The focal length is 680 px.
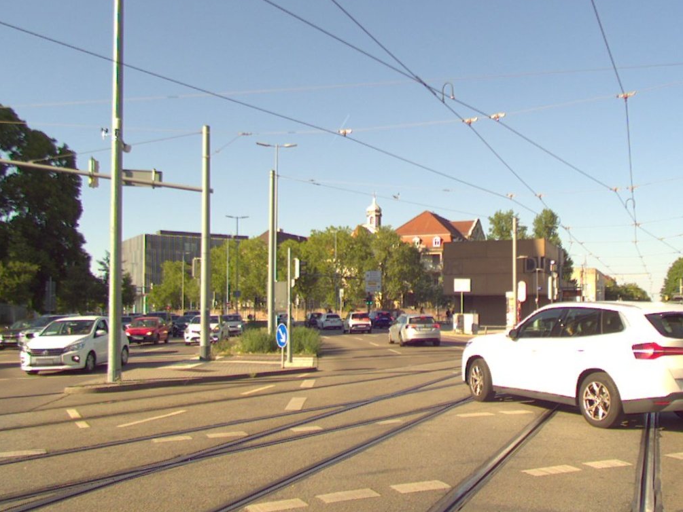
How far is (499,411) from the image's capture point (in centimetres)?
1048

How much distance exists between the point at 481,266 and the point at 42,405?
50.3 meters

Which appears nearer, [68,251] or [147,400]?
[147,400]

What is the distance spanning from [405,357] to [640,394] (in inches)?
790

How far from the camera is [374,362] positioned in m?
25.0

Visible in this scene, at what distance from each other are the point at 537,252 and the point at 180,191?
41681mm

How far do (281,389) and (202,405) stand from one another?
308 cm

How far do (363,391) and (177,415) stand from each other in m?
4.38

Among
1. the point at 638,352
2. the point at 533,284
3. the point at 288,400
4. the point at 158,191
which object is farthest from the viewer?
the point at 533,284

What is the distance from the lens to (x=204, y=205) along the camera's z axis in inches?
860

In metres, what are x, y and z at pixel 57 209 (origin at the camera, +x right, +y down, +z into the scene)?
(-23.21, -3.63, 58.00)

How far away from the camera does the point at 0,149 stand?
61050mm

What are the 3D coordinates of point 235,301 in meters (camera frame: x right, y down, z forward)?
(-11.92, 5.19, 78.18)

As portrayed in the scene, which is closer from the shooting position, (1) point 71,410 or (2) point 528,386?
(2) point 528,386

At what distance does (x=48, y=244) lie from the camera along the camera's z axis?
193 feet

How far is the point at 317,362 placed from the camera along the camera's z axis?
24842mm

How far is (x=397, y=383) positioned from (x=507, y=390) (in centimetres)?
570

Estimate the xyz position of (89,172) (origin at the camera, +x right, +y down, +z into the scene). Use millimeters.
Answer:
(-7779, -2472, 21890)

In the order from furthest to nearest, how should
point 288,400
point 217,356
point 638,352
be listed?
1. point 217,356
2. point 288,400
3. point 638,352

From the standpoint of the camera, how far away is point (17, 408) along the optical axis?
1172cm

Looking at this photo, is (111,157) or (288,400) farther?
(111,157)

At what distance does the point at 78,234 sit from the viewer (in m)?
60.9

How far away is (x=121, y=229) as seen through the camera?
47.6 ft
